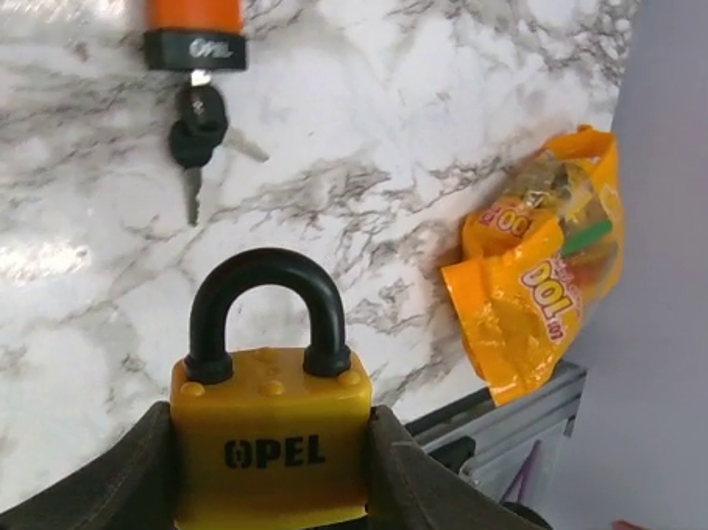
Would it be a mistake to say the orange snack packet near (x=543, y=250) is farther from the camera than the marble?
no
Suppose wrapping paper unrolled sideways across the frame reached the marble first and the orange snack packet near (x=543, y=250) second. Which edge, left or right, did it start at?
left
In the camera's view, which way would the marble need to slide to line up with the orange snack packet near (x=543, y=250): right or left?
right
